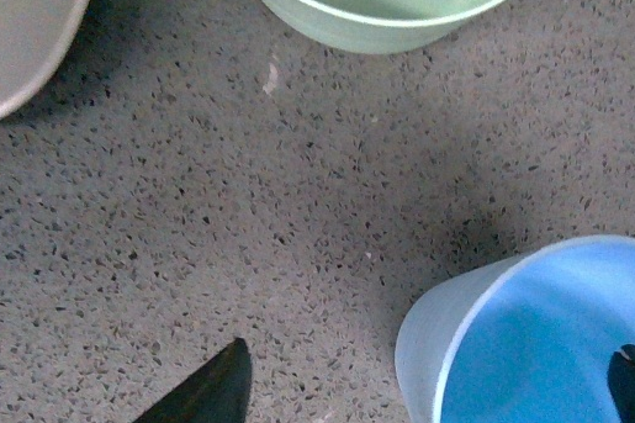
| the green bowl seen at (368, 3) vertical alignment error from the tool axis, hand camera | 6.0 cm up |
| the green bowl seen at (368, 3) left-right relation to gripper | Left |
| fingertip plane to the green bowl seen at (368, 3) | 12.8 cm |
